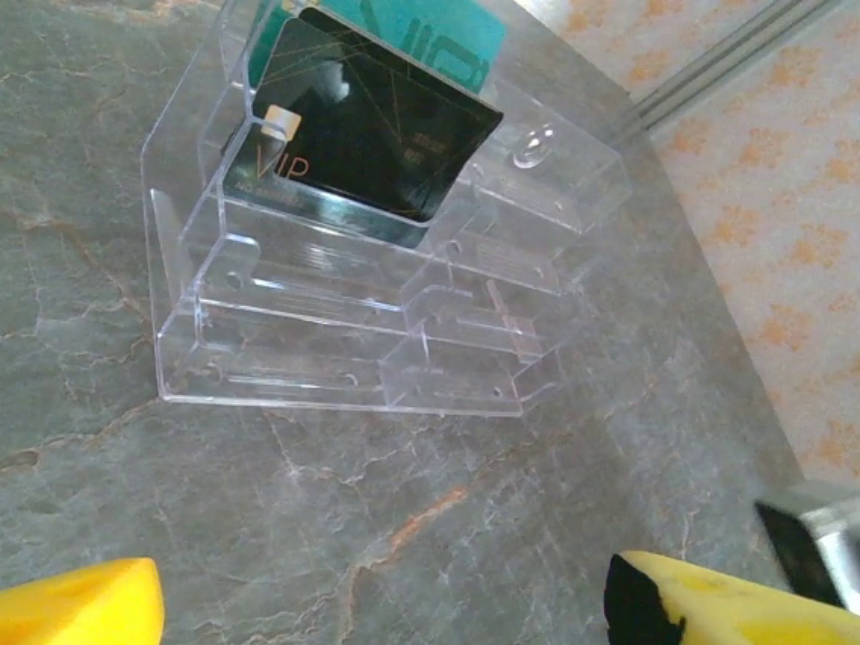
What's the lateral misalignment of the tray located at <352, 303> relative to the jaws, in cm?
Left: 1.3 cm.
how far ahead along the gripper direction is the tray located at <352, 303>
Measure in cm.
17.3 cm.
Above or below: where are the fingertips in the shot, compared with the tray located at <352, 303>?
Below.
